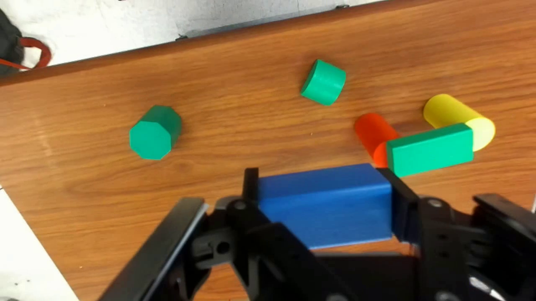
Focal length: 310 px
Teleop here, how wide is the green block seen at (438, 149) so I can set the jaws?
I'd estimate 1.3 inches.
What size is the green block seen at (438, 149) along its longest edge?
About 2.6 inches.
In terms of distance to the camera, which is greater: the green block seen at (438, 149) or the blue block seen at (330, 203)?
My answer is the green block.
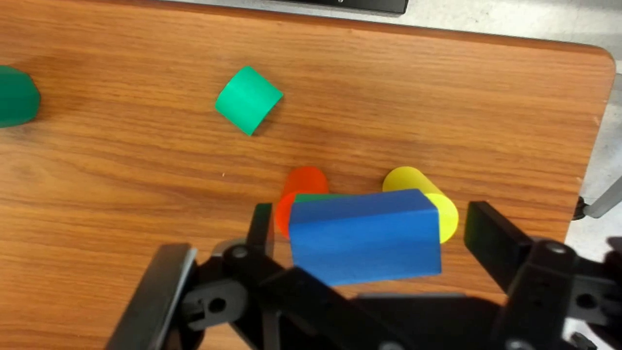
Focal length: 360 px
Teleop here, how wide is the blue block seen at (366, 239) so I can set the jaws?
I'd estimate 1.6 inches.
What size is the blue block seen at (366, 239) along its longest edge?
About 2.5 inches.
In terms of distance to the camera, which is greater: the blue block seen at (366, 239) or the yellow cylinder seen at (405, 178)?
My answer is the yellow cylinder.
